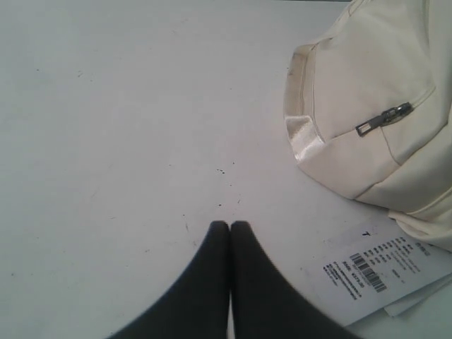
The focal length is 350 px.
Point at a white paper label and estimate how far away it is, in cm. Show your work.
Pixel: (385, 267)
Edges: (352, 228), (391, 303)
Size in the image = √((391 - 352)² + (303 - 228)²) = 85 px
Actual size ≈ 4.3 cm
Depth = focal length × actual size / size in the image = 350 × 4.3 / 85 = 17.7 cm
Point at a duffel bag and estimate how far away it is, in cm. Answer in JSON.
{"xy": [381, 92], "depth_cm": 19.6}
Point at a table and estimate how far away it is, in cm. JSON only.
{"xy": [106, 141], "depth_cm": 25.1}
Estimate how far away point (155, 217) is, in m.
0.199
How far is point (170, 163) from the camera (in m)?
0.236
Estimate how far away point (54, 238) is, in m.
0.185
